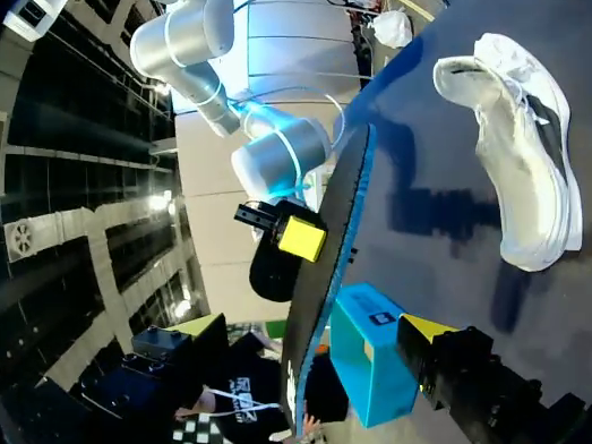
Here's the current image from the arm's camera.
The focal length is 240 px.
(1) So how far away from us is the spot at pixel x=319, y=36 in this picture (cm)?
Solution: about 190.4 cm
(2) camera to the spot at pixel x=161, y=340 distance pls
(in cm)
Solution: about 6.6 cm
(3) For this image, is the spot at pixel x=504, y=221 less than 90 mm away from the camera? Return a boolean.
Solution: false
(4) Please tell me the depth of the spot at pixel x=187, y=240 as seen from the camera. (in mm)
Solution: about 6314 mm
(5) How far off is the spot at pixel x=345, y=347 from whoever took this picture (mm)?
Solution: about 791 mm
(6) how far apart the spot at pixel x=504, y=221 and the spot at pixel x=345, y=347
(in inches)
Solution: about 30.6 in
